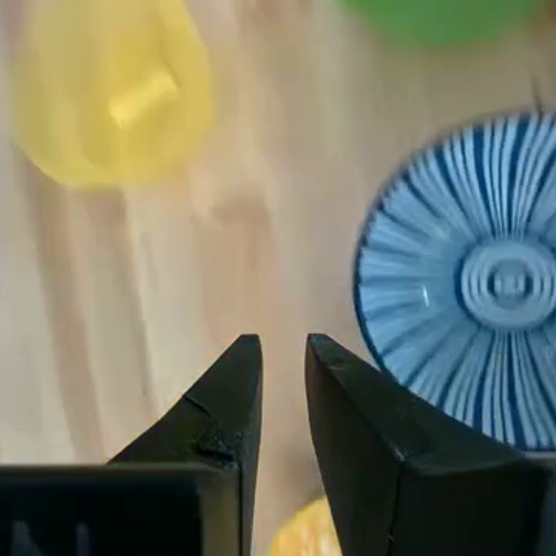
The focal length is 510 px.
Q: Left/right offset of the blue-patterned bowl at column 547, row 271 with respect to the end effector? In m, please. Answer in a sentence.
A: With respect to the gripper tips, the lateral displacement of the blue-patterned bowl at column 547, row 271 is 0.118 m to the right.
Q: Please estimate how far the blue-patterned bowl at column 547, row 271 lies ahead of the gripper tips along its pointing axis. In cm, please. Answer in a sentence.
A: The gripper's remaining advance to be level with the blue-patterned bowl at column 547, row 271 is 10.5 cm.
